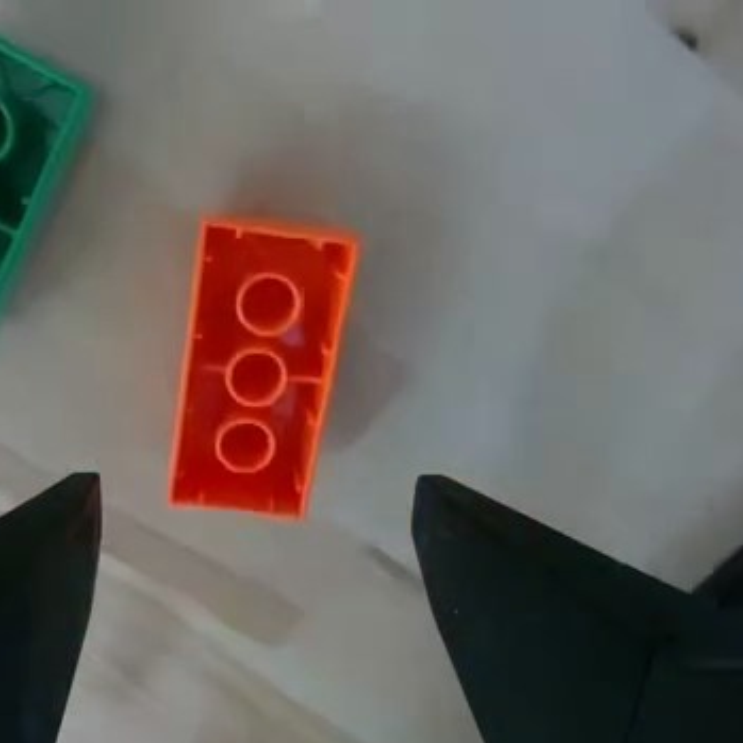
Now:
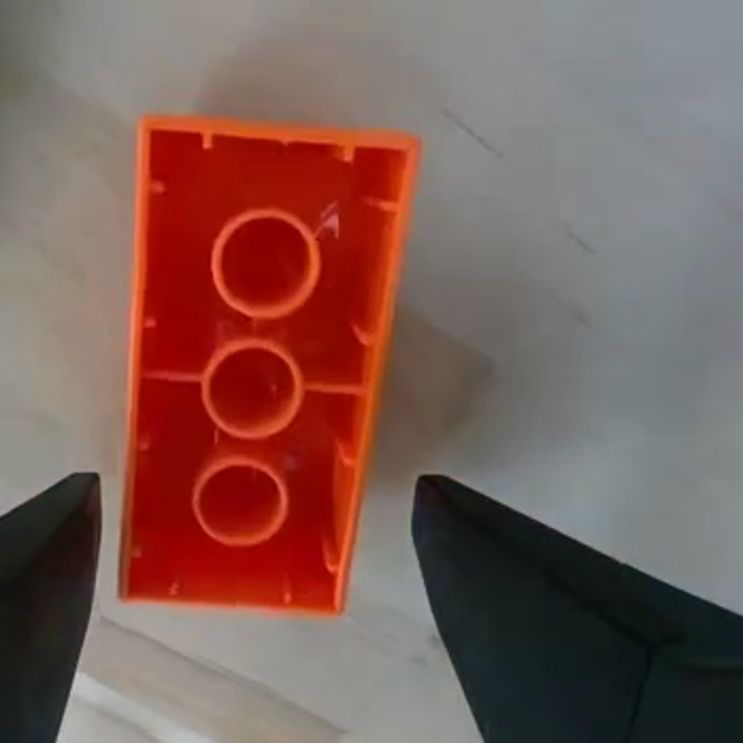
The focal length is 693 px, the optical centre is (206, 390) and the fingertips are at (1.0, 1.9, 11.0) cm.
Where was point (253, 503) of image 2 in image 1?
[253, 447]
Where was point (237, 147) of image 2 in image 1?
[255, 238]
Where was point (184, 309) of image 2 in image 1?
[218, 328]
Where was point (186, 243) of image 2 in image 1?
[222, 291]
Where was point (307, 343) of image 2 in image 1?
[290, 351]
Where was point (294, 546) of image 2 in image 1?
[276, 474]
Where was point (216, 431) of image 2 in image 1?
[232, 401]
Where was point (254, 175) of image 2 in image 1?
[263, 253]
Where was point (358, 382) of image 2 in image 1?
[320, 376]
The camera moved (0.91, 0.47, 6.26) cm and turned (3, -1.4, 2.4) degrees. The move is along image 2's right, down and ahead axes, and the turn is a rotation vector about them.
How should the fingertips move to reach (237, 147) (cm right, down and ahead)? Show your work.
In image 1: (255, 238)
Lens distortion: small
Without the rotation = (255, 238) rotated by (-3, 1.4, -2.4) degrees = (266, 273)
Disparity in y = 273 - 147 = 126 px
Pixels from centre = 273 - 390 = -117 px
Depth = (focal length * move down - pixels from centre * move ahead) / disparity = (693 * 0.47 - (-117) * 6.26) / 126 = (325.71 - (-732.42)) / 126 = 1058.13 / 126 = 8.4 cm
Right of the camera = (x - centre x) * depth / focal length = (237 - 206) * 8.4 / 693 = 0.4 cm
Down from the camera = (y - centre y) * depth / focal length = (147 - 390) * 8.4 / 693 = -2.9 cm
Offset = (right, down, depth) - fingertips = (0.4, -2.9, 8.4) - (1.0, 1.9, 11.0) = (-0.6, -4.8, -2.6) cm
Between the fingers? no
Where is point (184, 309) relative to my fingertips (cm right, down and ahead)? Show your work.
In image 1: (218, 328)
Lens distortion: small
Without the rotation = (218, 328) rotated by (-3, 1.4, -2.4) degrees = (233, 364)
Disparity in y = 364 - 309 = 55 px
Pixels from centre = 364 - 390 = -26 px
Depth = (focal length * move down - pixels from centre * move ahead) / disparity = (693 * 0.47 - (-26) * 6.26) / 55 = (325.71 - (-162.76)) / 55 = 488.47 / 55 = 8.9 cm
Right of the camera = (x - centre x) * depth / focal length = (184 - 206) * 8.9 / 693 = -0.3 cm
Down from the camera = (y - centre y) * depth / focal length = (309 - 390) * 8.9 / 693 = -1.0 cm
Offset = (right, down, depth) - fingertips = (-0.3, -1.0, 8.9) - (1.0, 1.9, 11.0) = (-1.3, -2.9, -2.1) cm
Between the fingers? no
